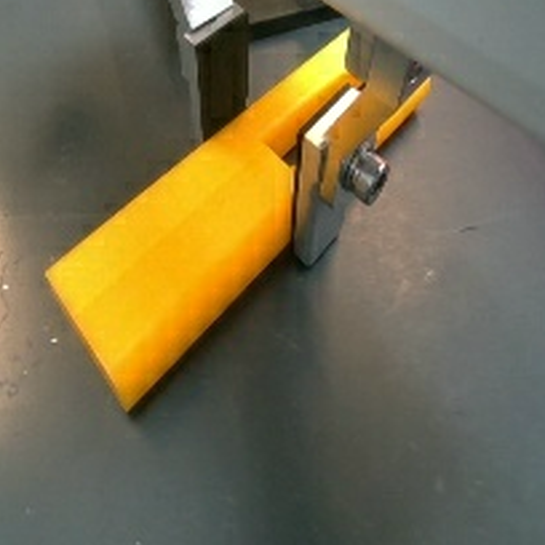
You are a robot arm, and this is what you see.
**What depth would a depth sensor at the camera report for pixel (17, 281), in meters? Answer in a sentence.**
Pixel (17, 281) appears at a camera distance of 0.129 meters.

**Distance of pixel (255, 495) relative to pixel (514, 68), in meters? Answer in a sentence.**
The Euclidean distance from pixel (514, 68) to pixel (255, 495) measures 0.088 meters.

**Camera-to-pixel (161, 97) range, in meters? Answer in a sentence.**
Pixel (161, 97) sits 0.175 meters from the camera.

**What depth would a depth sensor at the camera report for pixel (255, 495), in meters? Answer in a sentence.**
From the look of it, pixel (255, 495) is 0.106 meters from the camera.

